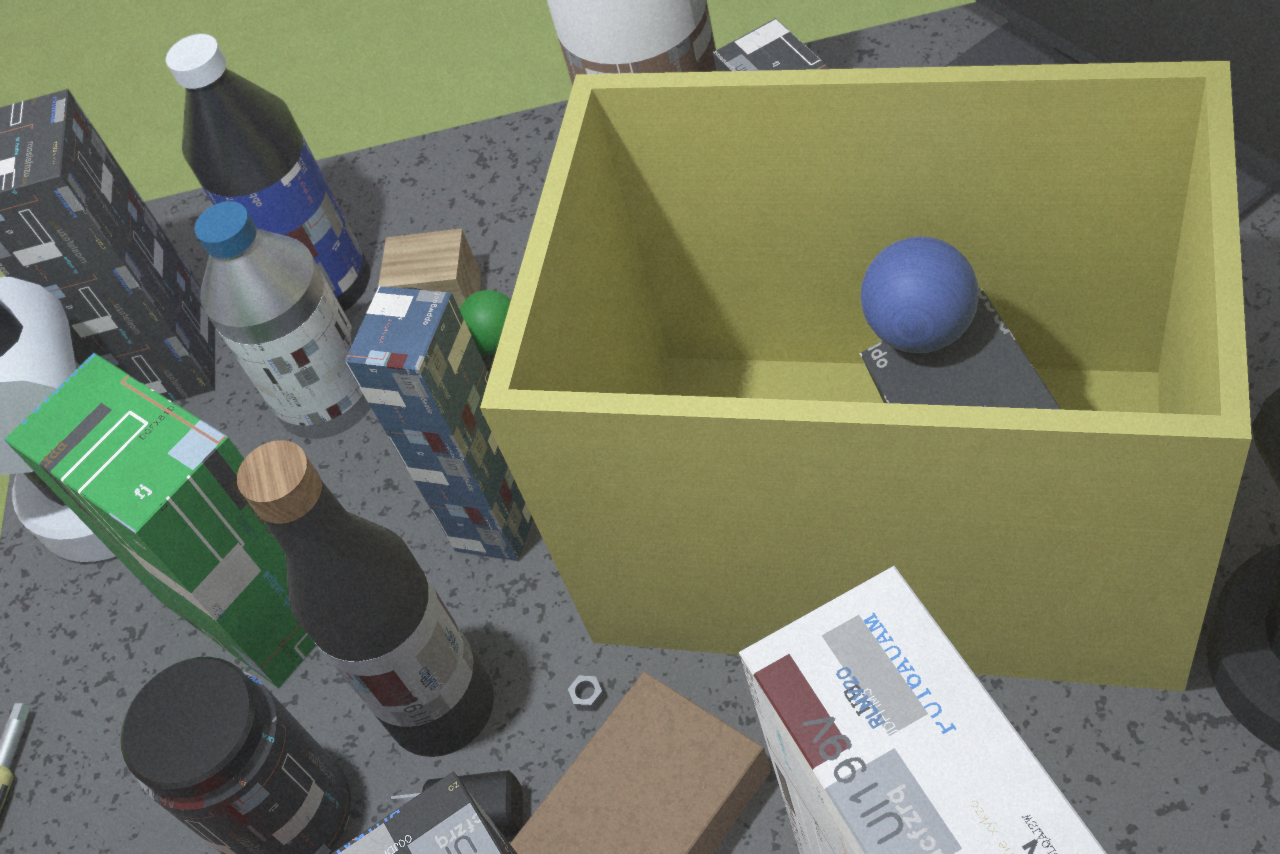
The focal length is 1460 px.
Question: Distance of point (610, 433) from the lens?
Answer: 609 millimeters

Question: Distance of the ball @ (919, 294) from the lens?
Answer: 689 millimeters

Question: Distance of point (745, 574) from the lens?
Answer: 692 millimeters

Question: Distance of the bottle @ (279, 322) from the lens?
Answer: 818 millimeters

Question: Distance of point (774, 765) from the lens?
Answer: 516 millimeters

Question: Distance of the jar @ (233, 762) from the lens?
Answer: 650 millimeters

